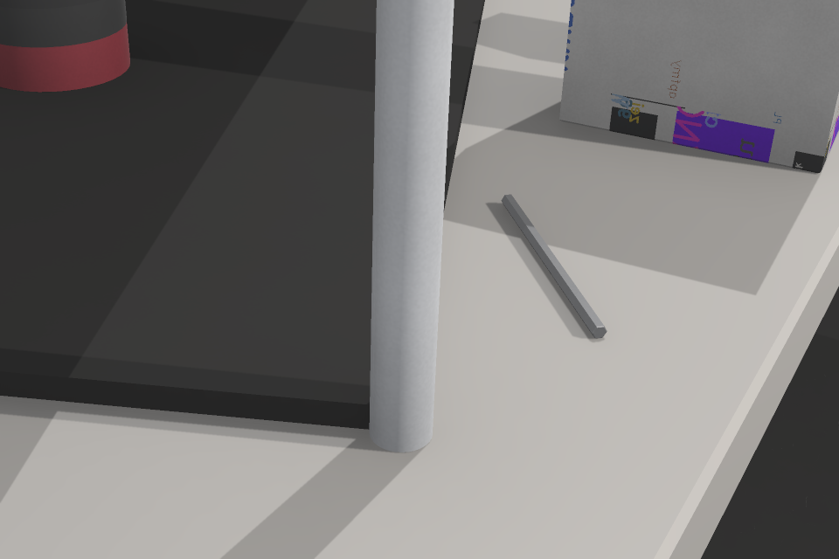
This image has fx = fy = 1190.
- depth order the point at (204, 42) vs the point at (581, 203) - farther: point at (204, 42)
- range to the point at (40, 138) (centimeters): 35.4
- straight-line distance the point at (581, 203) to the point at (452, 367) (centimeters): 9.5
- the point at (154, 211) distance to camera (centimeters): 31.6
- further back: the point at (569, 102) or the point at (452, 367): point at (569, 102)
- lens-to-point at (730, 272) distance (centimeters): 31.2
